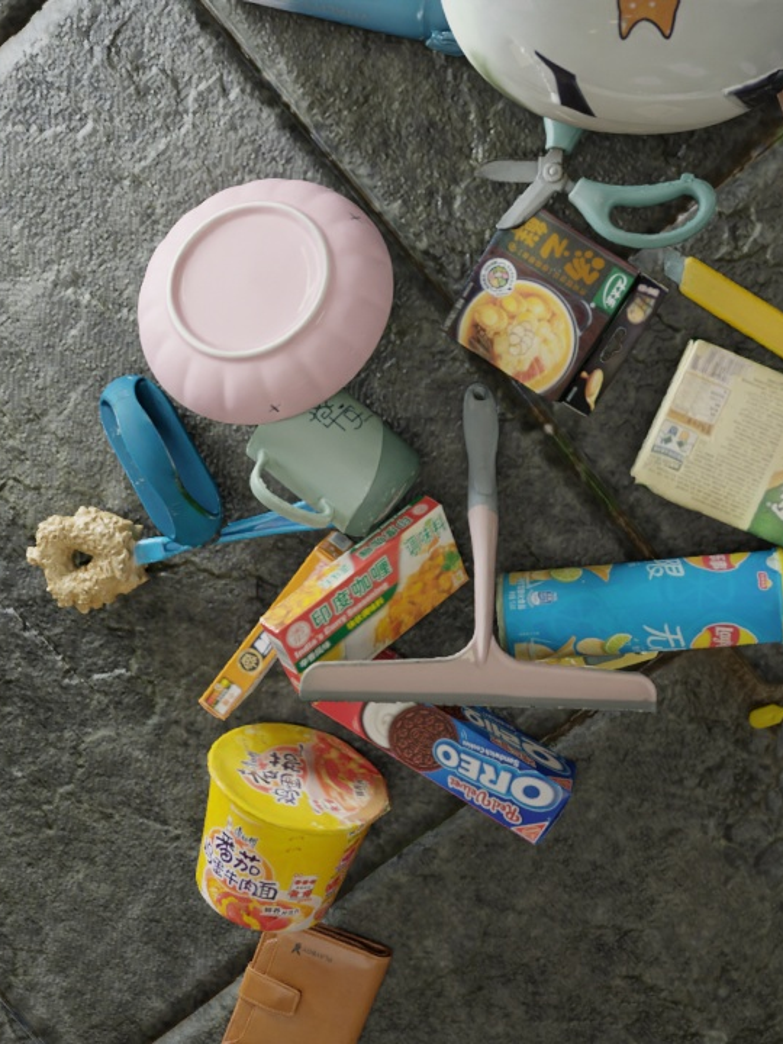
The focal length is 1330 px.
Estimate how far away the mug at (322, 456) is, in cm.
96.8
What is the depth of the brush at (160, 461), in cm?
98.4
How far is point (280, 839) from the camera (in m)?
0.962
